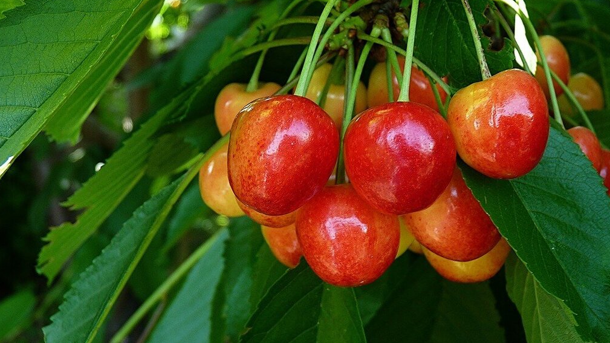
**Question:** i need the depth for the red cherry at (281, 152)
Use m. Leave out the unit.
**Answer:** 0.176

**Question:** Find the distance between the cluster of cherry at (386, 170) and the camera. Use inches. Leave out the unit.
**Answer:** 6.9

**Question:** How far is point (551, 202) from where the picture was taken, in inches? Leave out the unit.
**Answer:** 7.5

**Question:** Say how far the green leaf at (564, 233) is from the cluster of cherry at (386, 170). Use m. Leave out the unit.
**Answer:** 0.040

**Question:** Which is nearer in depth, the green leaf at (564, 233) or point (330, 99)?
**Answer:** green leaf at (564, 233)

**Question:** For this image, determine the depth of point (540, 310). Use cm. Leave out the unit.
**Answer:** 19.7

